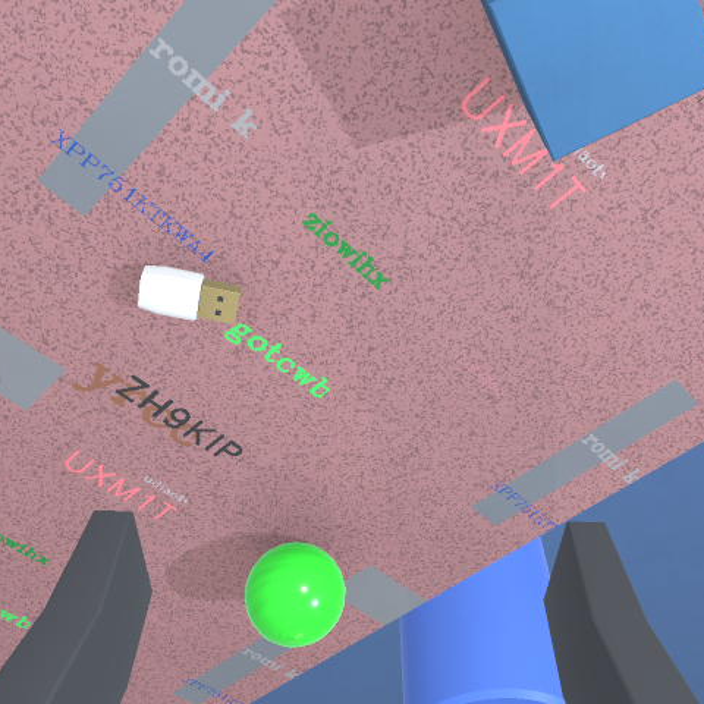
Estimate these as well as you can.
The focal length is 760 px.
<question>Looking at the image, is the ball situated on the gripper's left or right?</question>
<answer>Left.</answer>
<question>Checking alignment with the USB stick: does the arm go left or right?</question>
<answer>Left.</answer>
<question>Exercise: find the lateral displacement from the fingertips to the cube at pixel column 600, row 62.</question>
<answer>5cm right.</answer>
